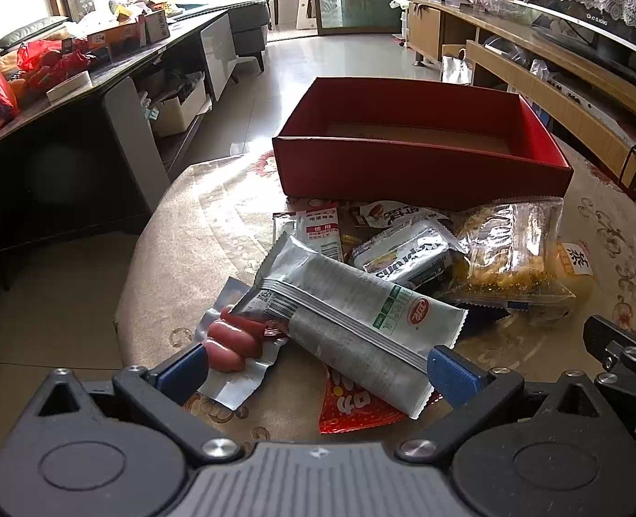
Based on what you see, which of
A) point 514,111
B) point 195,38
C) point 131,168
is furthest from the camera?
point 195,38

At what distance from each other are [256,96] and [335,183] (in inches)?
46.28

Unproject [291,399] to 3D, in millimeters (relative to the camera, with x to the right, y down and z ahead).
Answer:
(-17, 89, 201)

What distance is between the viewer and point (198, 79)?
87.1 cm

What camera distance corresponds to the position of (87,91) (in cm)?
36.4

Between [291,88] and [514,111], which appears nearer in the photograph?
[514,111]

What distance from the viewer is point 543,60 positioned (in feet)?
1.646

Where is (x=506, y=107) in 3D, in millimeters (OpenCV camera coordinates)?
(241, -195, 356)

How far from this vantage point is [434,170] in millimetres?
271

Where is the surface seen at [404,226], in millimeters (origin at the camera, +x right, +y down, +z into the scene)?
(65, -24, 247)

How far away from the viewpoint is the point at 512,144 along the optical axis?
0.361m

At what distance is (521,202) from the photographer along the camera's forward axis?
0.220 metres

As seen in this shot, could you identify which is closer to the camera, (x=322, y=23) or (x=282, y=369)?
(x=282, y=369)

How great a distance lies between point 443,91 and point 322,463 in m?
0.429

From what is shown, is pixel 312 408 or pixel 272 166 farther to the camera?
pixel 272 166

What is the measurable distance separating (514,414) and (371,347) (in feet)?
0.346

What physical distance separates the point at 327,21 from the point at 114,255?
243.7 cm

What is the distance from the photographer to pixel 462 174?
0.267m

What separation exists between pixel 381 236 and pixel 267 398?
142 millimetres

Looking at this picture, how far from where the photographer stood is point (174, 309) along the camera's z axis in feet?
0.834

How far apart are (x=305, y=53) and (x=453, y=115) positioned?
175.1 cm

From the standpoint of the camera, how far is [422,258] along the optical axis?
0.703ft

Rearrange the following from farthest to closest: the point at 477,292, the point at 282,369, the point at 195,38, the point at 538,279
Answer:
the point at 195,38 → the point at 282,369 → the point at 477,292 → the point at 538,279
